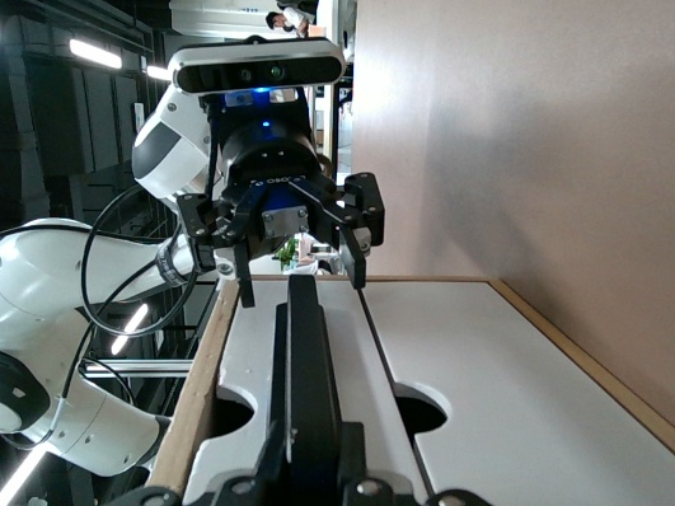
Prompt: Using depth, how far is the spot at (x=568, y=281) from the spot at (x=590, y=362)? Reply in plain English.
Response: The real-world distance between the spot at (x=568, y=281) and the spot at (x=590, y=362) is approximately 5.2 cm.

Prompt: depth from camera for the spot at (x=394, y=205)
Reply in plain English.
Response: Judging by eye, the spot at (x=394, y=205) is 75.9 cm from the camera.

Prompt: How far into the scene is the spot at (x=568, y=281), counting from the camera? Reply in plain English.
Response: The spot at (x=568, y=281) has a depth from the camera of 27.4 cm.

